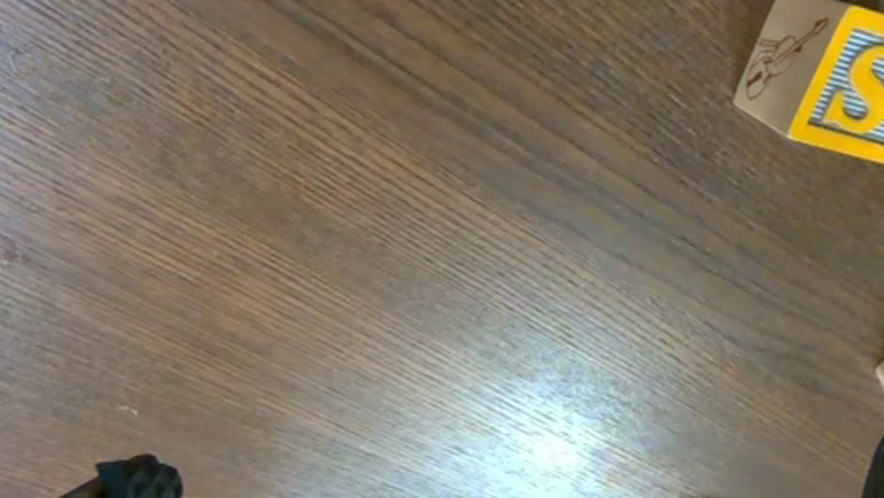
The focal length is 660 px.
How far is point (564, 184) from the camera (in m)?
0.182
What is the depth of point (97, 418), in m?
0.205
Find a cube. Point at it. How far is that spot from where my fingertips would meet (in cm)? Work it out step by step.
Where the fingertips would meet: pixel (495, 489), depth ≈ 9.5 cm
Cube: pixel (848, 65), depth ≈ 14.3 cm
Ahead = object depth - fingertip depth = 14.3 - 9.5 = 4.8 cm
Right of the fingertips ≈ 7.7 cm
Down from the fingertips ≈ -7.6 cm
Total distance = sqrt(ahead^2 + right^2 + down^2) = sqrt(4.8^2 + 7.7^2 + (-7.6)^2) = 11.8 cm
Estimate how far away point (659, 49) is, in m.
0.167
